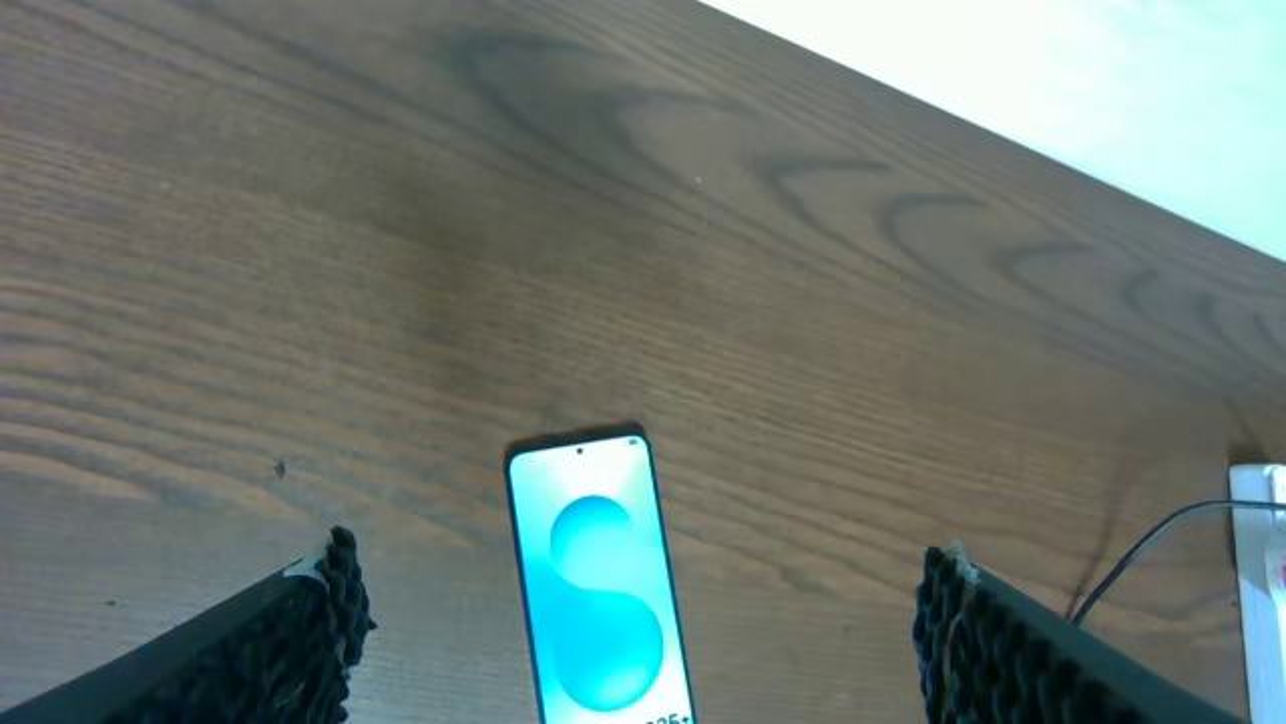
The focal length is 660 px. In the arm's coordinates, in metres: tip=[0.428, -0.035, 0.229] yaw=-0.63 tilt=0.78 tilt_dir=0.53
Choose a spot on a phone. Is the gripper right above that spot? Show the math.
Phone: at (605, 634)
Going straight down, the gripper lands at: (461, 543)
Gap right in the image ≈ 0.069 m
Gap up in the image ≈ -0.042 m
Image right, in the arm's axes = (cos(yaw), sin(yaw)) = (cos(-0.63), sin(-0.63)) = (0.808, -0.589)
Image up, in the arm's axes = (-sin(yaw), cos(yaw)) = (0.589, 0.808)
Move = gap right × image right + gap up × image up = 0.069 × (0.808, -0.589) + (-0.042) × (0.589, 0.808) = (0.031, -0.075) m
New position = tip + move = (0.428, -0.035) + (0.031, -0.075) = (0.459, -0.110) m
Length of the move = √(0.031² + (-0.075)²) = 0.081 m
Lined up (within 0.02 m)? 0.081 ≥ 0.02, so no
